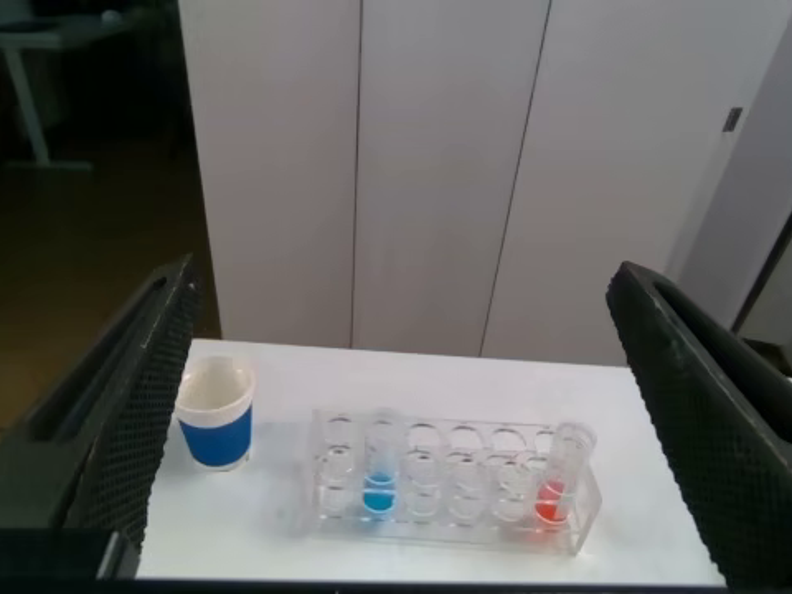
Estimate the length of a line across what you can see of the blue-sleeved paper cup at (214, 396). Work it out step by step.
Real size ≈ 10.6 cm
Opposite edges: (209, 469), (218, 357)
Size in the image = sqrt((218 - 209)^2 + (469 - 357)^2) = 112 px
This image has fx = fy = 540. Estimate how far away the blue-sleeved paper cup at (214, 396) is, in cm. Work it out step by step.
Distance from the camera = focal length * real size / size in the image = 540 * 10.6 / 112 = 51.1 cm
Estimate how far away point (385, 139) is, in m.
1.26
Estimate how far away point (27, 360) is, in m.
1.81
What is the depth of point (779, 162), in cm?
112.4
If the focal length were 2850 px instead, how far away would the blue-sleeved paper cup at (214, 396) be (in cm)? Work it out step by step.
Distance from the camera = focal length * real size / size in the image = 2850 * 10.6 / 112 = 269.7 cm
